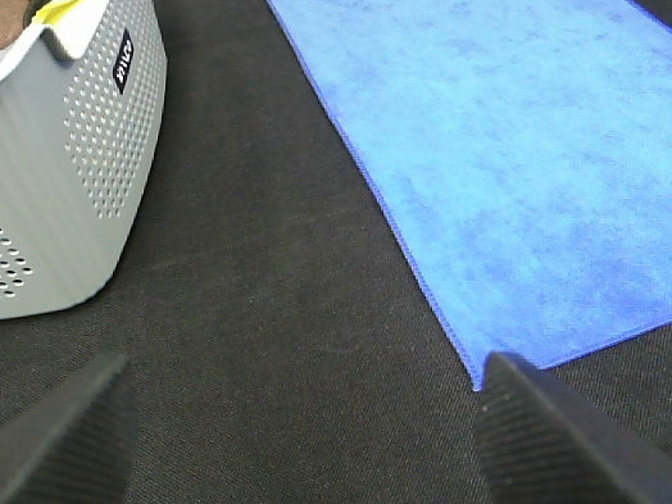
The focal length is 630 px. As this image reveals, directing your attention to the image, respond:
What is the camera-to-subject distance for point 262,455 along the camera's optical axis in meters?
0.373

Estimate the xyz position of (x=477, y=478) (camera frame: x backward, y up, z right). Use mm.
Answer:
(-360, -125, 78)

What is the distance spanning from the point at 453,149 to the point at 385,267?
135 millimetres

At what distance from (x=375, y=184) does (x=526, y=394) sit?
414 mm

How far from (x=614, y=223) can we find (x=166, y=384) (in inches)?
13.11

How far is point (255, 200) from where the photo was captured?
0.504 m

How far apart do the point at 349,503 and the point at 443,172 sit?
10.56 inches

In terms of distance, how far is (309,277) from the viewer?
453 millimetres

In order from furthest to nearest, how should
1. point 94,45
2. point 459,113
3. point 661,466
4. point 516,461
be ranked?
point 459,113, point 94,45, point 516,461, point 661,466

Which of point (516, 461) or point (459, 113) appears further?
point (459, 113)

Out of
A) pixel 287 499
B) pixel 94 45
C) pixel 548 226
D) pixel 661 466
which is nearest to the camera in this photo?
pixel 661 466

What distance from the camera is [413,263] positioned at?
45.6 centimetres

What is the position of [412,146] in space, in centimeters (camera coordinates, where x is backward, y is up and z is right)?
(-53.3, 8.8, 6.4)

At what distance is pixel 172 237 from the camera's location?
484mm

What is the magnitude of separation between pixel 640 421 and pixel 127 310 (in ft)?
1.088

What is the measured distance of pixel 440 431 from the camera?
0.378 metres

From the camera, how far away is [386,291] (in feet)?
1.453

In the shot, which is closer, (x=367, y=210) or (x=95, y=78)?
(x=95, y=78)

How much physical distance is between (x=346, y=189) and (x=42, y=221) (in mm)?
230

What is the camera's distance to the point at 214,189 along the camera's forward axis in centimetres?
51.4

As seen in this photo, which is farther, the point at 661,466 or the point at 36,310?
the point at 36,310

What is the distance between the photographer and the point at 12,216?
358 mm

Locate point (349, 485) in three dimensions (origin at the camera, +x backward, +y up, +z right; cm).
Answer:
(-36.1, -13.0, 0.7)
